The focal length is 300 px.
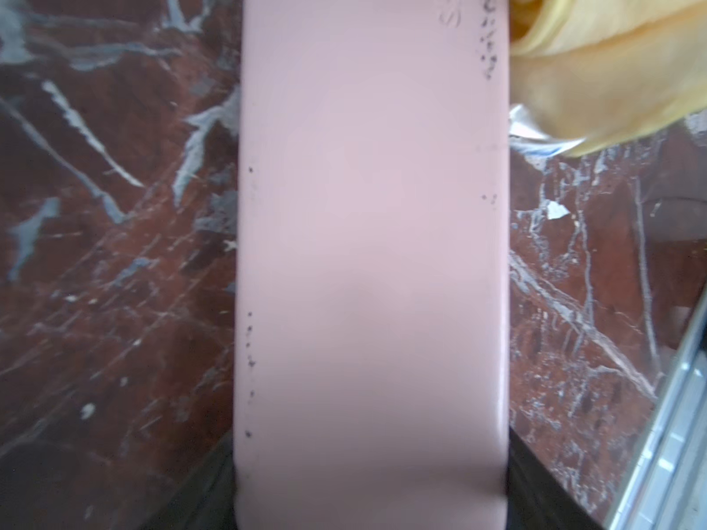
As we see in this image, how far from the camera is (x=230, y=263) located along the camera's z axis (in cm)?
10.0

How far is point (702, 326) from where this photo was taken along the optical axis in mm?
206

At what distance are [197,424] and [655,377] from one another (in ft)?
0.87

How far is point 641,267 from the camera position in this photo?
0.592ft

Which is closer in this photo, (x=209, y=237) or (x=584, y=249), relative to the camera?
(x=209, y=237)

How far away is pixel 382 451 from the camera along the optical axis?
0.07m

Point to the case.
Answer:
(371, 256)

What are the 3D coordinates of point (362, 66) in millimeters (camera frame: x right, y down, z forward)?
(2, -49, 77)

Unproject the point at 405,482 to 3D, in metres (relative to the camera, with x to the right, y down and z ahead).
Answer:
(0.013, 0.049, 0.071)

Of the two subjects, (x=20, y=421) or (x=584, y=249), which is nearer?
(x=20, y=421)

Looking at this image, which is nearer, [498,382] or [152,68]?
[498,382]

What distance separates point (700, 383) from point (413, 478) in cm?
27.9

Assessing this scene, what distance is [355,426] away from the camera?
72 mm

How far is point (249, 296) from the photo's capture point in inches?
2.96

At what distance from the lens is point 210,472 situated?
7.8 cm

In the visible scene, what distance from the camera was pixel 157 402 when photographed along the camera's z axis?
0.306 ft

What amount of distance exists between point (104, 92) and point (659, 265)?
0.30 m

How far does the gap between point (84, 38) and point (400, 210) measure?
0.327 feet
